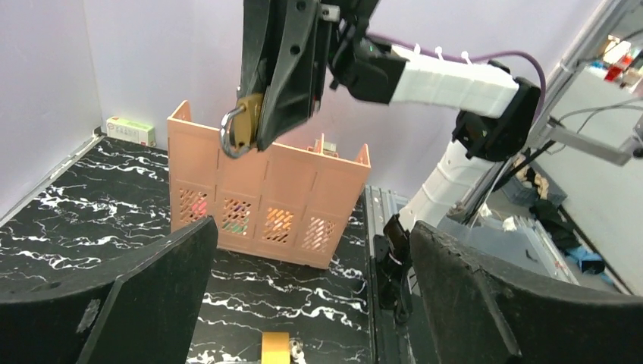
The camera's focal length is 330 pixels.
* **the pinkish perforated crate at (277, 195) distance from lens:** 577 millimetres
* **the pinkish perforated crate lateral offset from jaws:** Left by 64 millimetres
